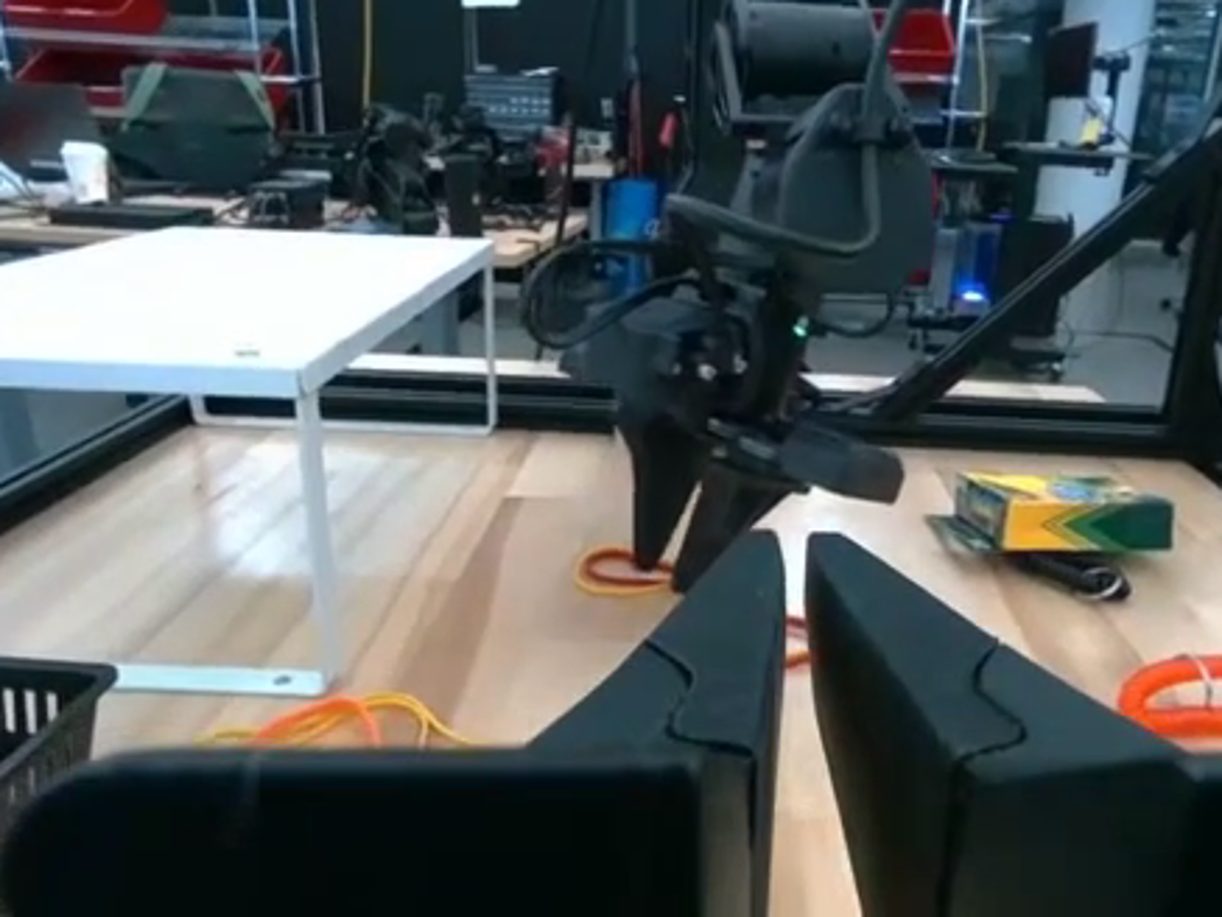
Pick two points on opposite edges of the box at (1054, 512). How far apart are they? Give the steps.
Actual span ≈ 11.4 cm
Endpoints: (957, 510), (1172, 516)
Span in pixels = √((1172 - 957)² + (516 - 510)²) = 215 px
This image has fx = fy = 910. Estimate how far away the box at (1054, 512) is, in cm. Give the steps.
Depth = focal length · actual span / span in pixels = 910 · 11.4 / 215 = 48.3 cm
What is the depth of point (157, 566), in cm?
45.2
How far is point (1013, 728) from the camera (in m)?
0.06
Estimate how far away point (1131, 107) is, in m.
3.72
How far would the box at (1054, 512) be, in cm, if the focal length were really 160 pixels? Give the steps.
Depth = focal length · actual span / span in pixels = 160 · 11.4 / 215 = 8.5 cm
